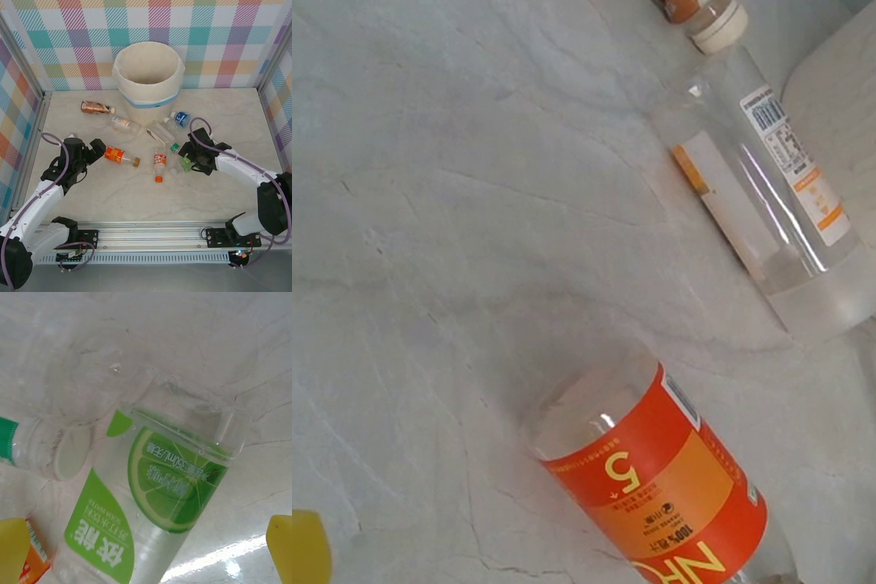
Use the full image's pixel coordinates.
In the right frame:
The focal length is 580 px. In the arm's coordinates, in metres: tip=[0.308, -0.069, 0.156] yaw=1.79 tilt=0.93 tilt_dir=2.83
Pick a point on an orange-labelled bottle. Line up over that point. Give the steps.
Orange-labelled bottle: at (655, 505)
Spot straight below the gripper: (395, 524)
Error right in the picture: about 0.072 m
Error up in the picture: about 0.005 m
Picture right, in the arm's axes = (cos(yaw), sin(yaw)) = (cos(1.79), sin(1.79)) = (-0.217, 0.976)
Picture up, in the arm's axes = (-sin(yaw), cos(yaw)) = (-0.976, -0.217)
Move = error right * picture right + error up * picture up = 0.072 * (-0.217, 0.976) + 0.005 * (-0.976, -0.217) = (-0.021, 0.069) m
Goal = tip + move = (0.308, -0.069) + (-0.021, 0.069) = (0.287, 0.000) m
Length of the move = sqrt((-0.021)^2 + 0.069^2) = 0.072 m
Lined up before the move (within 0.02 m)? 0.072 >= 0.02, so no
